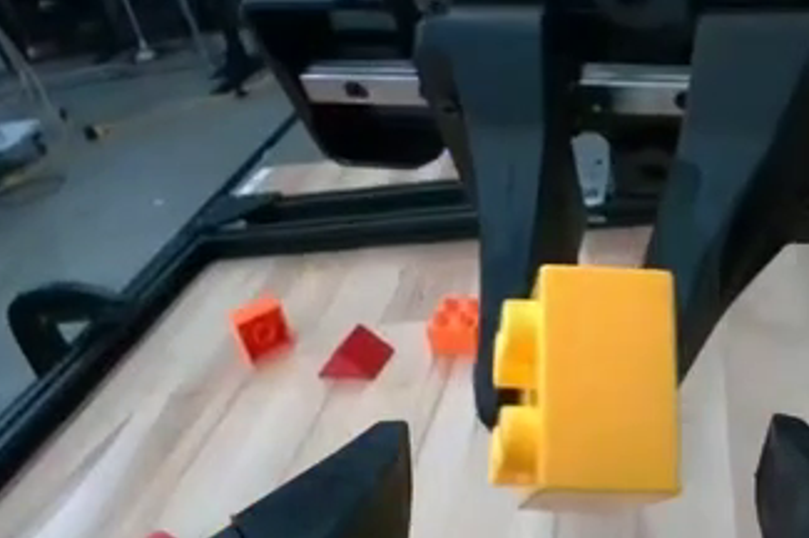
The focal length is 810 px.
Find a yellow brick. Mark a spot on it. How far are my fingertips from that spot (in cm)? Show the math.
Where the fingertips would meet: pixel (580, 462), depth ≈ 11.0 cm
Yellow brick: pixel (591, 379), depth ≈ 11.0 cm
Forward = object depth - fingertip depth = 11.0 - 11.0 = 0.0 cm
Right of the fingertips ≈ 0.2 cm
Down from the fingertips ≈ -1.1 cm
Distance = sqrt(forward^2 + right^2 + down^2) = sqrt(0.0^2 + 0.2^2 + (-1.1)^2) = 1.1 cm
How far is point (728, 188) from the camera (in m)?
0.140
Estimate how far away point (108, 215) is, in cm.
343.8
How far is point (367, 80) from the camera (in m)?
0.189
